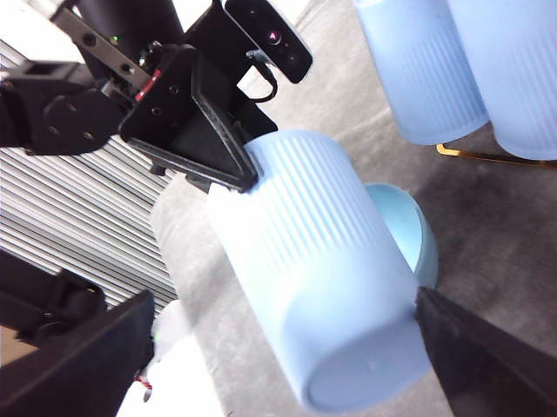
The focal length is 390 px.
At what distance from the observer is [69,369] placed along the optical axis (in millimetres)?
82

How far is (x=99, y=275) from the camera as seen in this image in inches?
51.59

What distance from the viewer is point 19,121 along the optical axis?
24.9 cm

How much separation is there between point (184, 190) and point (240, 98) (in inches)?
20.63

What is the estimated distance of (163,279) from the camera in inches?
56.01

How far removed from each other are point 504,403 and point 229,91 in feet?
0.660

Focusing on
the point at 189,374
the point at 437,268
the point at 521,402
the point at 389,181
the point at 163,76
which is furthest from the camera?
the point at 189,374

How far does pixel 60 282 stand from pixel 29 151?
23.5 centimetres

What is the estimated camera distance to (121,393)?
103 mm

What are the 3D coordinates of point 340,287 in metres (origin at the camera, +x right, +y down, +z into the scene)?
(0.021, 0.031, 0.152)

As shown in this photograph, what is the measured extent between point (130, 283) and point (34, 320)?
39.95 inches

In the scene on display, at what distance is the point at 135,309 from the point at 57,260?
4.321ft

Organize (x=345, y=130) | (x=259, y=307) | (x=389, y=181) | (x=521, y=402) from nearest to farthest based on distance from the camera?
1. (x=521, y=402)
2. (x=259, y=307)
3. (x=389, y=181)
4. (x=345, y=130)

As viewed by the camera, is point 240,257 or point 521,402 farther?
point 240,257

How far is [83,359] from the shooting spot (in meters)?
0.087

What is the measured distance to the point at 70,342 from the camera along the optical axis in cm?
8.9

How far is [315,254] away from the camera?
0.162 metres

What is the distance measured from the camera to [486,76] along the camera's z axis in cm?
20.6

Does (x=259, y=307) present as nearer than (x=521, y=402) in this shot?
No

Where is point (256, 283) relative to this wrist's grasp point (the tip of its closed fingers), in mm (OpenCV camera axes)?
(-14, 4, 51)

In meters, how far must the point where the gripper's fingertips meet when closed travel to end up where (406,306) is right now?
0.051

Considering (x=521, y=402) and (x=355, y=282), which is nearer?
(x=521, y=402)

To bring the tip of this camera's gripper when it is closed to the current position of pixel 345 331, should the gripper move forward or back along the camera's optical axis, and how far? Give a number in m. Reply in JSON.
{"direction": "forward", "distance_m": 0.021}

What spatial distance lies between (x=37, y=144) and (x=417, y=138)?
0.259 meters

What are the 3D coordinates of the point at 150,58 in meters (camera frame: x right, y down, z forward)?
(-0.072, -0.080, 0.213)

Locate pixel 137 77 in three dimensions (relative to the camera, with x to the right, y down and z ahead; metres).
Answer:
(-0.078, -0.068, 0.208)

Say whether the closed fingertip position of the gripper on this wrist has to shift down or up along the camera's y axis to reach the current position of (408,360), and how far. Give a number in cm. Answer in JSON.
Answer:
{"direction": "down", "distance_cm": 3.0}
